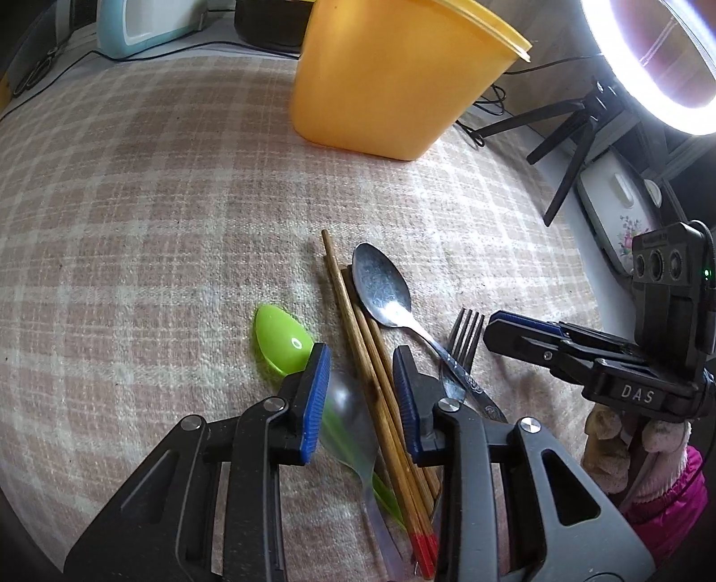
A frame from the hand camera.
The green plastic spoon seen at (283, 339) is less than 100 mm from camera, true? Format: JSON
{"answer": false}
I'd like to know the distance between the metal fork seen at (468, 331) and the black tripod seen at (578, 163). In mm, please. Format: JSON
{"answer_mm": 267}
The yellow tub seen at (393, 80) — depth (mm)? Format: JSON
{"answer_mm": 131}
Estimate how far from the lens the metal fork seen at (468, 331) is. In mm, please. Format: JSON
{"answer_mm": 166}
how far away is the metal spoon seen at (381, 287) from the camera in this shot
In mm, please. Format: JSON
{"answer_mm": 152}
